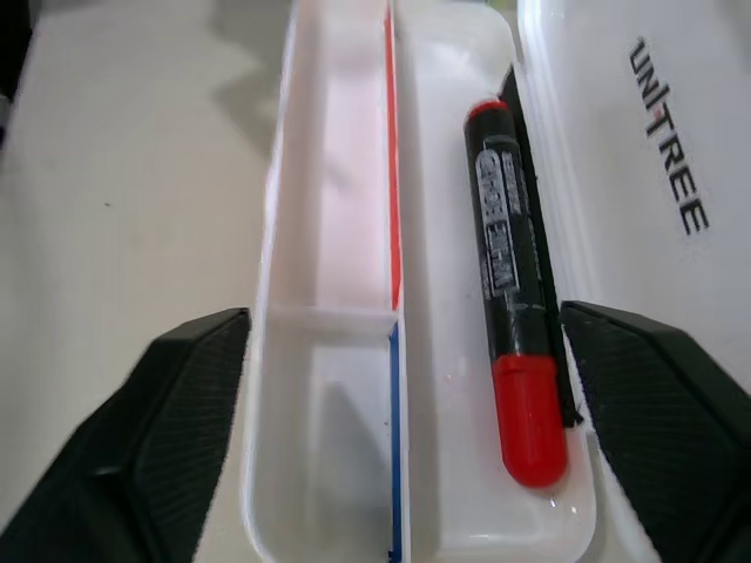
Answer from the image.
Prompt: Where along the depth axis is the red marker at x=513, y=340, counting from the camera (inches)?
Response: about 5.1in

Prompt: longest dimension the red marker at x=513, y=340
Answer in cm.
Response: about 12.2cm

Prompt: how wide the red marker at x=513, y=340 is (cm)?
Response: about 1.7cm

